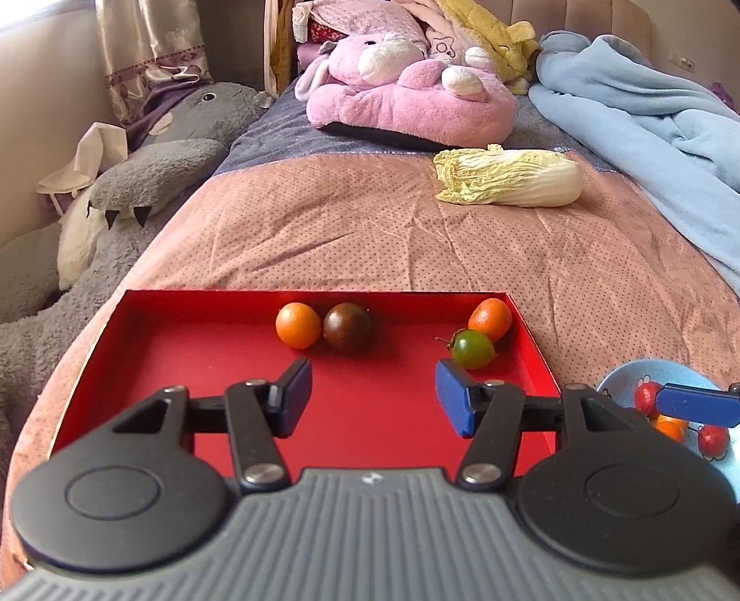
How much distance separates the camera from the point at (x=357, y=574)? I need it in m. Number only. 0.042
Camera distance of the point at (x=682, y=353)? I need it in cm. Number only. 28.2
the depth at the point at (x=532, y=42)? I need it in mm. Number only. 958
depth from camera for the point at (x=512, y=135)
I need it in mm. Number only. 672
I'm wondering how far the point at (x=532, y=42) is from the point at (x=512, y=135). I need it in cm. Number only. 66.5
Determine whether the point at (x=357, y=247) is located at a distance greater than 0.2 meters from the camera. Yes.
